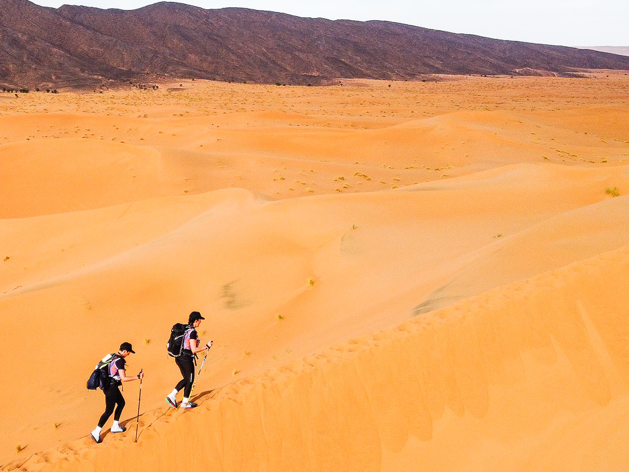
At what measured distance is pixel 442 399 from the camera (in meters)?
7.29

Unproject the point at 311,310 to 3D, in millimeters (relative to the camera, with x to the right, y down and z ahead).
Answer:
(-79, 1277, 12617)

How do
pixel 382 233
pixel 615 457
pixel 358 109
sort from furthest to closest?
pixel 358 109 → pixel 382 233 → pixel 615 457

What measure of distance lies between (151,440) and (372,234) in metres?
9.97

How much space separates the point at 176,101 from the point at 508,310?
2451 inches

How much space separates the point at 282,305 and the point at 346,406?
590cm

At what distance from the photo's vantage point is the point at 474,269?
36.9ft

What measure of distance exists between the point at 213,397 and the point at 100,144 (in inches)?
1029

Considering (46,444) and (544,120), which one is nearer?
(46,444)

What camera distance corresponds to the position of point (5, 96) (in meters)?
66.8

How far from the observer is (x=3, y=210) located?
2620 centimetres

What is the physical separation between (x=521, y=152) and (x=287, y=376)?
31752 mm

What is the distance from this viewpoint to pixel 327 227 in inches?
663

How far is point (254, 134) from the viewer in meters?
38.6

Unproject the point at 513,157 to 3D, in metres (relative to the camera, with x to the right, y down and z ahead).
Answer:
(9.10, -3.66, 36.59)

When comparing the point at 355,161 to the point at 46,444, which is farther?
the point at 355,161

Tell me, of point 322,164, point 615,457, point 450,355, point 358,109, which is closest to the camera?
point 615,457

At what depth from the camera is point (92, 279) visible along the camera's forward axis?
45.2 ft

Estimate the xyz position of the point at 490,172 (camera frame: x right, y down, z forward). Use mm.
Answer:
(5670, -2098, 25728)

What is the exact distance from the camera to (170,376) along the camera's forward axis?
1078cm

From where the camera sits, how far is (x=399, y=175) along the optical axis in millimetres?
30907

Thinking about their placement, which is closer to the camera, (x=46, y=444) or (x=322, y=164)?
(x=46, y=444)

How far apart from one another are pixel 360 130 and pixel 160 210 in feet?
71.9
